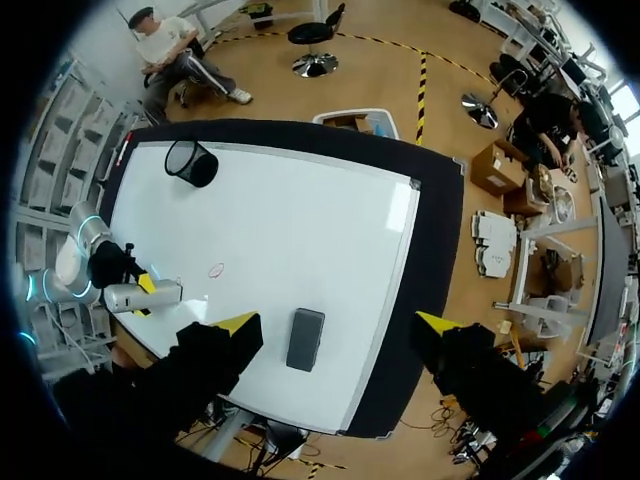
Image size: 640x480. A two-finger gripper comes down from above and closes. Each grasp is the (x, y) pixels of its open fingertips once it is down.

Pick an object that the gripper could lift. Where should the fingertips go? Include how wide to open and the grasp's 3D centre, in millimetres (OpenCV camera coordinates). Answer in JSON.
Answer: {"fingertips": [[287, 332], [325, 340]], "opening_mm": 70, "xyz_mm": [-46, 173, 350]}

